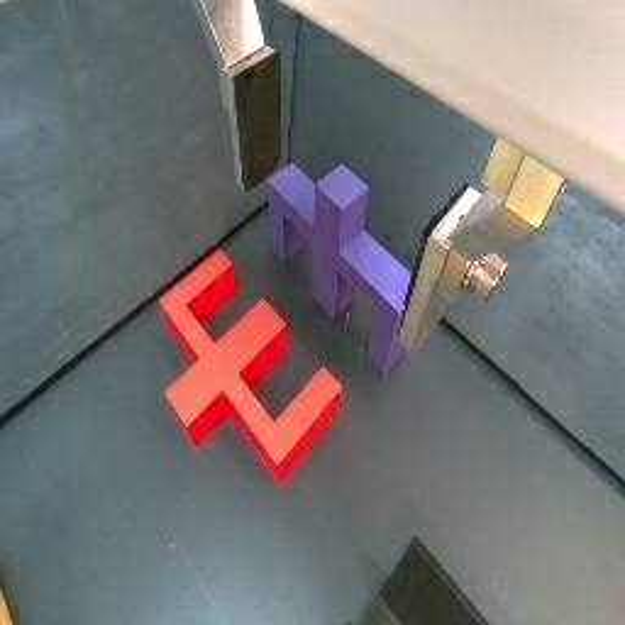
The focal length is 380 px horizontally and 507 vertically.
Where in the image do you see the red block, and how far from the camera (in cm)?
[240, 367], 30.3 cm

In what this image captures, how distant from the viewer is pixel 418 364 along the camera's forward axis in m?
0.341

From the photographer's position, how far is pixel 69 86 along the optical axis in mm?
323

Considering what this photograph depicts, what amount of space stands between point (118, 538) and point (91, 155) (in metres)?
0.241

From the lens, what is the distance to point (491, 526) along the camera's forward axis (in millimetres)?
278

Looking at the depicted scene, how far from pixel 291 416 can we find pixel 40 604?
19.1 cm

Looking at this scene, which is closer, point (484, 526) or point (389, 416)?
point (484, 526)

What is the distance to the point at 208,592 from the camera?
10.11 inches

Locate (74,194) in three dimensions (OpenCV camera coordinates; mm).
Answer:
(-199, -79, 328)

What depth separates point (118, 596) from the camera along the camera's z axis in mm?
255

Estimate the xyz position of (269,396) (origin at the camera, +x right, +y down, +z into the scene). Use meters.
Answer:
(-0.030, 0.052, 0.325)

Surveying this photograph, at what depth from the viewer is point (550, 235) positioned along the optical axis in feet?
1.027

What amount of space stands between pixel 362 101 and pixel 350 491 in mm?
291

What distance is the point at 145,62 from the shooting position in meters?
0.355

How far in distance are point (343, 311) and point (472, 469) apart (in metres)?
0.151

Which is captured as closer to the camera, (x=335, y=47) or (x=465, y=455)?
(x=465, y=455)

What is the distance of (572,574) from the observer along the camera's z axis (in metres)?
0.263

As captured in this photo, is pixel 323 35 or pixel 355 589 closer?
pixel 355 589
